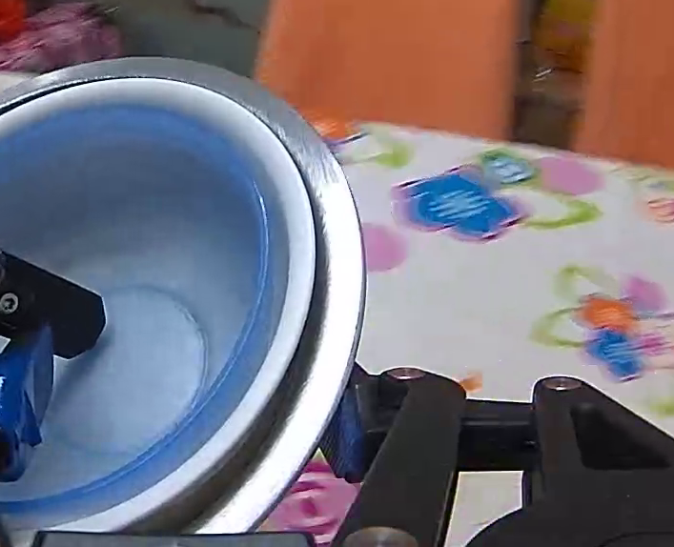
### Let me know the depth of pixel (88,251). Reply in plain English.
The camera sees pixel (88,251) at a depth of 6.0 inches.

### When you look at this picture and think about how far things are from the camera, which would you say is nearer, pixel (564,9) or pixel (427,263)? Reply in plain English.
Comparing how far pixel (564,9) and pixel (427,263) are from the camera, the nearer is pixel (427,263).

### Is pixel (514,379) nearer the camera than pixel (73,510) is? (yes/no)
No

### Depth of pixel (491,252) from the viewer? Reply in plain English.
Pixel (491,252) sits 17.1 inches from the camera.

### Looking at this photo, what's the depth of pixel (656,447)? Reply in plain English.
Along the camera's viewing axis, pixel (656,447) is 3.2 inches out.

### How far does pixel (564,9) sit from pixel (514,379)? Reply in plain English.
The distance separating pixel (514,379) and pixel (564,9) is roughly 39.2 inches.

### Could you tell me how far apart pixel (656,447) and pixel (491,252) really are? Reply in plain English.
The straight-line distance between pixel (656,447) and pixel (491,252) is 14.1 inches.

